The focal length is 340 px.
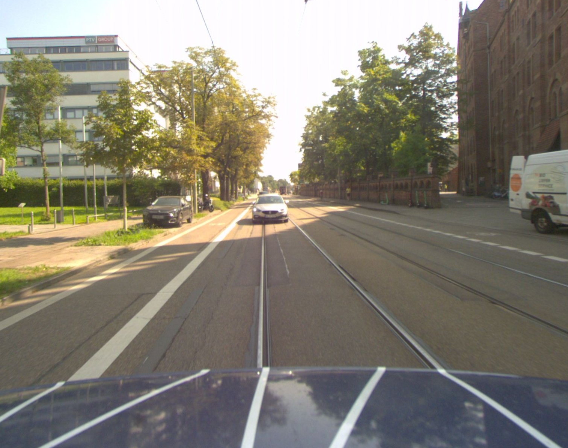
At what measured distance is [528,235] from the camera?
38.5 ft

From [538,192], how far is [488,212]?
872 centimetres

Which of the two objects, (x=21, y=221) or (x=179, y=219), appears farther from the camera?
(x=21, y=221)

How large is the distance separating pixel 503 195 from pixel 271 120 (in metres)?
23.1

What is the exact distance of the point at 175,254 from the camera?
964 cm

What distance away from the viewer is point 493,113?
45.2m

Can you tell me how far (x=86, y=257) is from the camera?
912cm

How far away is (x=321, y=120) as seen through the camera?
74.9 meters

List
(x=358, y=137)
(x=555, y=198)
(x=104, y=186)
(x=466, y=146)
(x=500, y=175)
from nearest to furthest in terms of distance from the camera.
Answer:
(x=555, y=198), (x=358, y=137), (x=104, y=186), (x=500, y=175), (x=466, y=146)

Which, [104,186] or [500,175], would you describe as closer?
[104,186]

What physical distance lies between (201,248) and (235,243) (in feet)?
3.65

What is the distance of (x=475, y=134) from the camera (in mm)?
47939

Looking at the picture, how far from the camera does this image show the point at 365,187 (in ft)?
124

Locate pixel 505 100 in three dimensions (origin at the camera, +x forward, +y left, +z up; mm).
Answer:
(39799, -25284, 14357)

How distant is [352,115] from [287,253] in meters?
28.2

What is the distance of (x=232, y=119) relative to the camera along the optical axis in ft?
89.9

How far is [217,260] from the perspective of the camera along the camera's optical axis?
28.1 feet

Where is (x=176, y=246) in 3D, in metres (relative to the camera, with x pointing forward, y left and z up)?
(11.00, 3.55, -0.70)

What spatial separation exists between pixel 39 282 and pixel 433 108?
46178mm

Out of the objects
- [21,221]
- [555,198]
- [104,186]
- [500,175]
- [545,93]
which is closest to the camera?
[555,198]

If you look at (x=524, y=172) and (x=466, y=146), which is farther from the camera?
(x=466, y=146)

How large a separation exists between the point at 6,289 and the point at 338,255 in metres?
6.89

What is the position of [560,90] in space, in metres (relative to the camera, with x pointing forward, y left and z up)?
(24.58, -19.40, 9.47)
